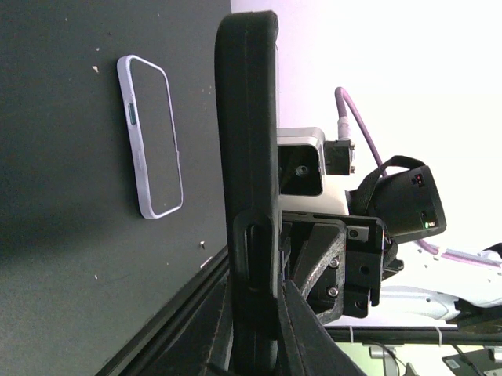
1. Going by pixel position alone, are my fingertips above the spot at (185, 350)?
yes
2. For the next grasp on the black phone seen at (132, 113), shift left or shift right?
left
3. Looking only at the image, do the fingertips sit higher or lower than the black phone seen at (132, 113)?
lower
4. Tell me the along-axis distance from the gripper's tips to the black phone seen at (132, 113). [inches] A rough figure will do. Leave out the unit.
8
